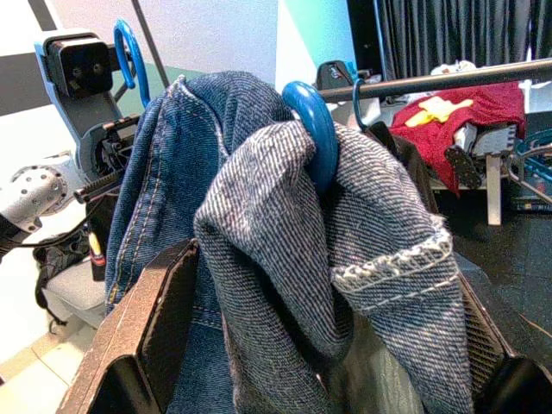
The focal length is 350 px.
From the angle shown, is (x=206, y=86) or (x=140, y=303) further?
(x=206, y=86)

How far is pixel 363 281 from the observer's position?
0.224 feet

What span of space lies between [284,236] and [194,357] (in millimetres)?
77

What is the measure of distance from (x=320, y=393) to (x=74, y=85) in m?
0.278

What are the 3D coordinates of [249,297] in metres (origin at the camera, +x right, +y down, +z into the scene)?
(-0.006, 0.021, 0.077)

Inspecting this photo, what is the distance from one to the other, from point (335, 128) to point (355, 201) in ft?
0.052

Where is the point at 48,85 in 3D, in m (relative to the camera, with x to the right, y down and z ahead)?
(-0.173, -0.090, 0.266)

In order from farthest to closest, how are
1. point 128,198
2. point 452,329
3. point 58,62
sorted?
point 58,62 → point 128,198 → point 452,329

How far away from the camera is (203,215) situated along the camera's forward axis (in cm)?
7.6

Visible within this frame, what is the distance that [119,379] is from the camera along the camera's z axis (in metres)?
0.065

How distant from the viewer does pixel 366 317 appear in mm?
72

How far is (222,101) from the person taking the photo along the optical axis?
106 millimetres

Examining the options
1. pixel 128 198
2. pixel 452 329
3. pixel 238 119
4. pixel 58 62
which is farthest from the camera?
pixel 58 62

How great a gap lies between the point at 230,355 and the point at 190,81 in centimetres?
8.7

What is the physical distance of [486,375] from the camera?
0.064m

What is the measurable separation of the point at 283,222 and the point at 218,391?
85 millimetres

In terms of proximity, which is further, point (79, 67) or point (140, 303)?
point (79, 67)

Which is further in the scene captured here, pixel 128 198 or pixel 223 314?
pixel 128 198

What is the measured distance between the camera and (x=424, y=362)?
66mm

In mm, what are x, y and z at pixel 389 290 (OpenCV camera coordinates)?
(22, 17, 67)

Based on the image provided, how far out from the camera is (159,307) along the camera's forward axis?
0.246 feet

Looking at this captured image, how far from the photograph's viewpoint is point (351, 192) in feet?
0.234
